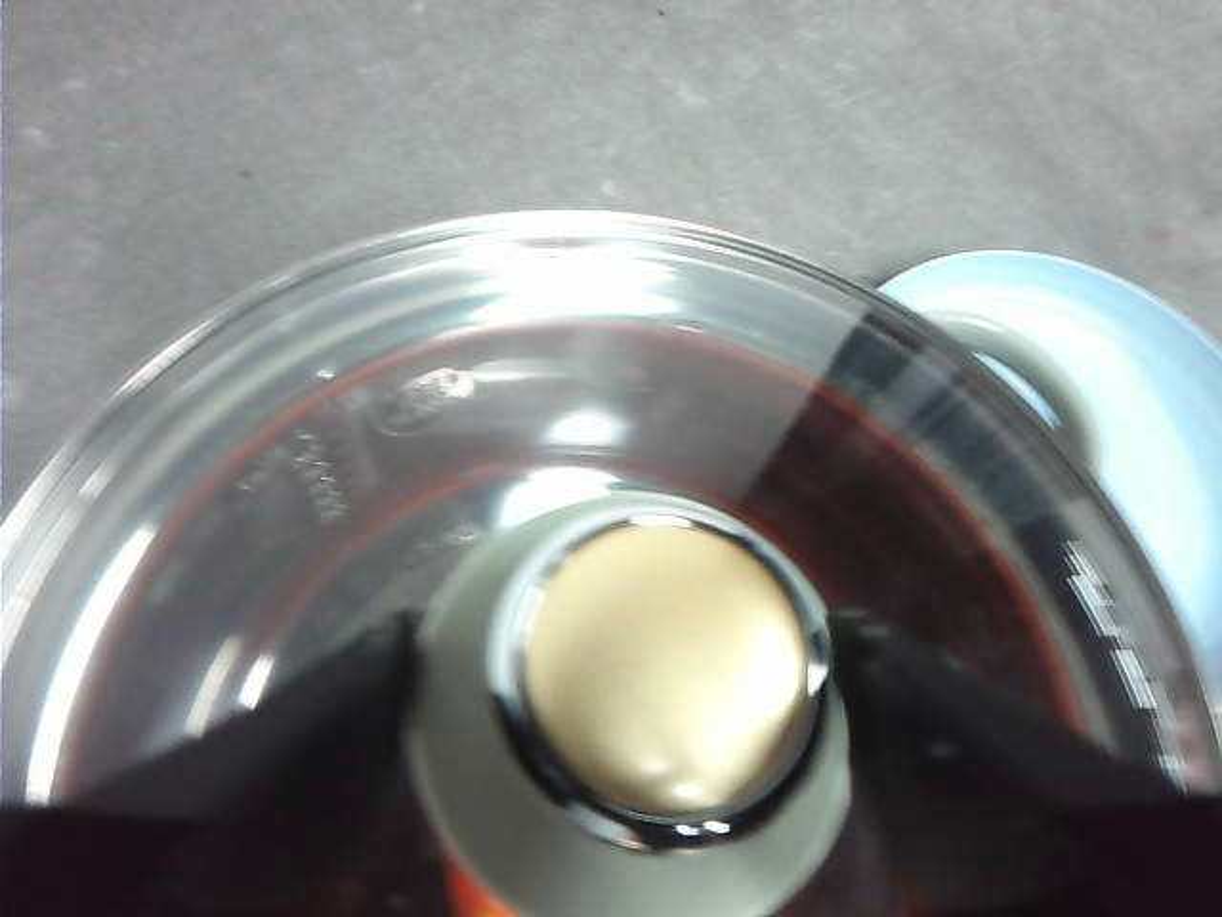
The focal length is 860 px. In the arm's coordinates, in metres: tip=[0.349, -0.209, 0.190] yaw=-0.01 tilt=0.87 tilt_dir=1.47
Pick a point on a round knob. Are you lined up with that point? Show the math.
Round knob: pixel (669, 644)
Spot straight below the gripper: (624, 635)
Offset right in the picture: about 0.004 m
Offset up in the picture: about -0.007 m
Picture right, in the arm's axes = (cos(yaw), sin(yaw)) = (cos(-0.01), sin(-0.01)) = (1.000, -0.010)
Picture up, in the arm's axes = (-sin(yaw), cos(yaw)) = (0.010, 1.000)
Move = offset right * picture right + offset up * picture up = 0.004 * (1.000, -0.010) + (-0.007) * (0.010, 1.000) = (0.004, -0.007) m
Target = tip + move = (0.349, -0.209) + (0.004, -0.007) = (0.353, -0.216) m
Distance to move = sqrt(0.004^2 + (-0.007)^2) = 0.008 m
Lined up (within 0.02 m)? 0.008 < 0.02, so yes
